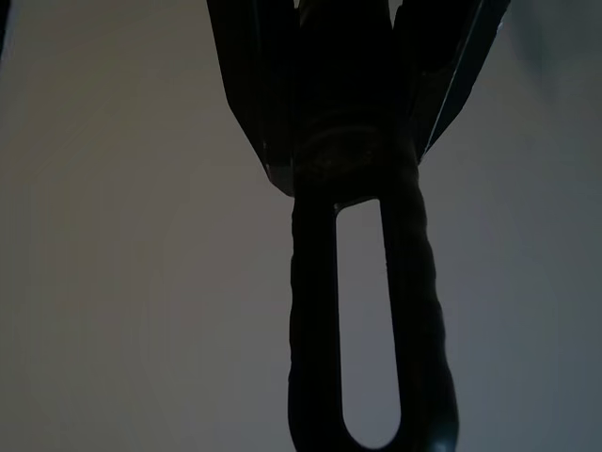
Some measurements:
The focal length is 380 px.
Is the distance from the camera to the surface at (562, 434) greater than the distance to the surface at (147, 279)? Answer yes or no.
Answer:
no
Can you tell me whether the surface at (206, 292) or the surface at (422, 135) is closer to the camera?
Answer:
the surface at (422, 135)
What distance is there between the surface at (147, 279) and the surface at (206, 292)?
Answer:
approx. 76 mm
How far does the camera sit from the surface at (549, 430)?
Answer:
approx. 314 mm
How far does the surface at (422, 98) sit from the surface at (422, 135)?
Answer:
approx. 9 mm
Which is closer to where the photo was taken from, the surface at (146, 331) or the surface at (422, 98)?
Answer:
the surface at (422, 98)
Any idea how far the surface at (549, 430) is from the surface at (562, 434)?
Answer:
approx. 9 mm
